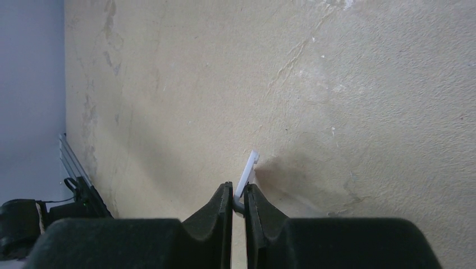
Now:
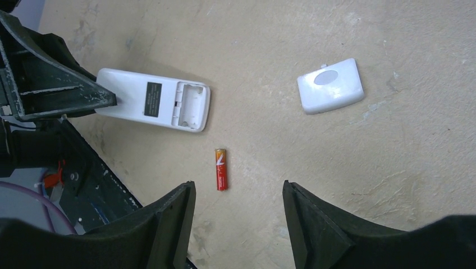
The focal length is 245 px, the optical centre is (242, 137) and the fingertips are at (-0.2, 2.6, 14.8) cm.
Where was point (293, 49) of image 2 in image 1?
[239, 133]
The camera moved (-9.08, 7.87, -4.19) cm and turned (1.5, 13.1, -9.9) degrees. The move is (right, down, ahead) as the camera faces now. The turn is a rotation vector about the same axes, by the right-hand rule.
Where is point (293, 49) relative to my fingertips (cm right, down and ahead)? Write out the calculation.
Same point in image 1: (239, 133)
Lens distortion: small
Corrected for the turn = (239, 133) rotated by (-1.5, -13.1, 9.9) degrees = (182, 134)
Disparity in x = 182 - 293 = -111 px
Pixels from centre = 182 - 242 = -60 px
Depth = (focal length * move right - pixels from centre * move ahead) / disparity = (245 * (-9.08) - (-60) * (-4.19)) / (-111) = (-2224.6 - 251.4) / (-111) = -2476 / (-111) = 22.3 cm
Right of the camera = (x - centre x) * depth / focal length = (293 - 242) * 22.3 / 245 = 4.6 cm
Down from the camera = (y - centre y) * depth / focal length = (49 - 137) * 22.3 / 245 = -8.0 cm
Offset = (right, down, depth) - fingertips = (4.6, -8.0, 22.3) - (-0.2, 2.6, 14.8) = (4.8, -10.6, 7.5) cm
Would the fingertips close on that exact spot? no
